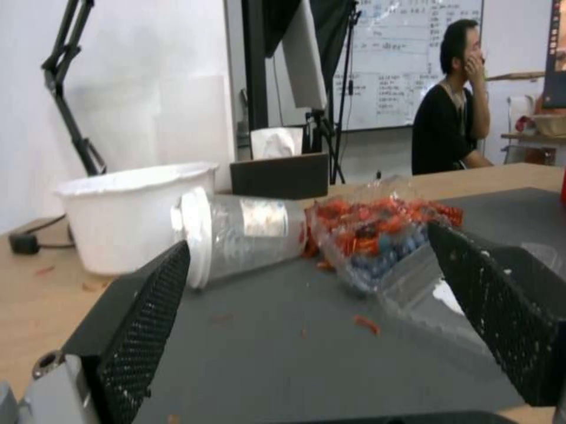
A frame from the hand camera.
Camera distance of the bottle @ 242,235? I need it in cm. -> 31.3 cm
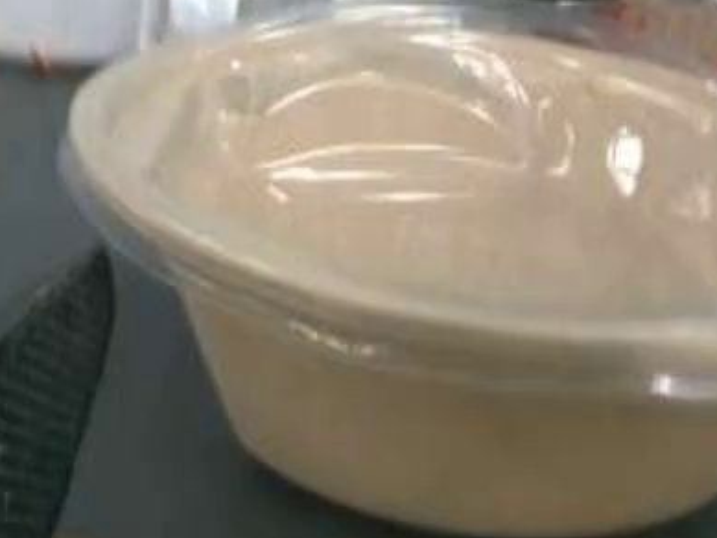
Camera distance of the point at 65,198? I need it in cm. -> 33.2 cm
